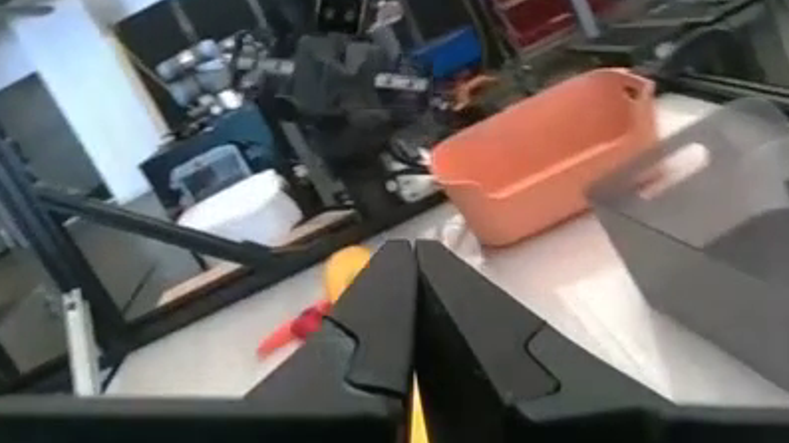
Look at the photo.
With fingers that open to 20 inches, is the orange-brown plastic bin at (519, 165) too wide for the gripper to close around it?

no

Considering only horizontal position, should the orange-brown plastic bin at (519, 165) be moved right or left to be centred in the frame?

left

